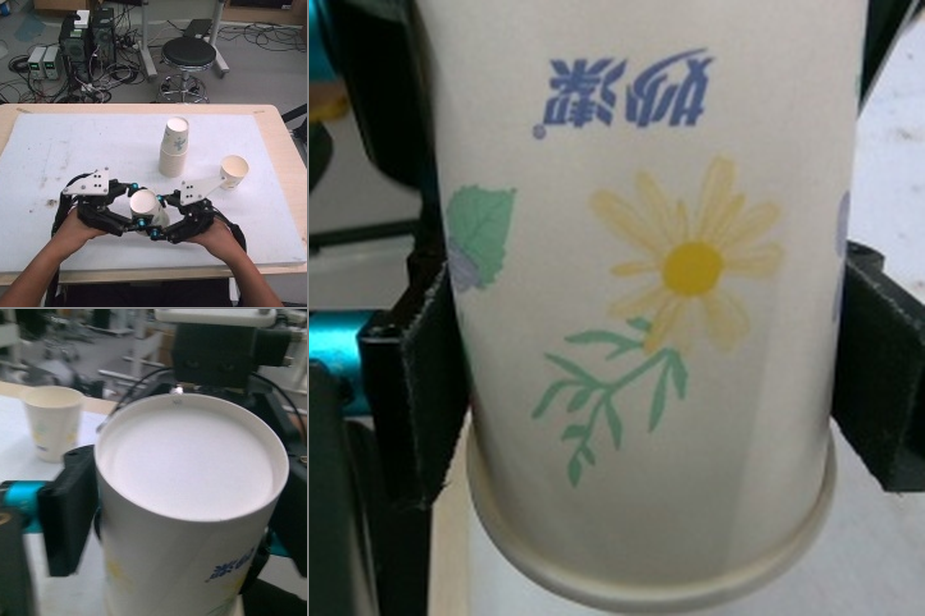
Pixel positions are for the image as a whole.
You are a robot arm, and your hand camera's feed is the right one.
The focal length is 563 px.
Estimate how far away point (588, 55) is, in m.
0.062
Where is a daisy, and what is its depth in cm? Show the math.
Pixel: (689, 266)
Edge pixels: (617, 273), (774, 244)
Size in pixels = √((774 − 617)² + (273 − 244)²) = 160 px
True size ≈ 2.0 cm
Depth = focal length × true size ÷ size in pixels = 563 × 2.0 ÷ 160 = 7.0 cm
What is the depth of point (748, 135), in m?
0.066
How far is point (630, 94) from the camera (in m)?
0.063
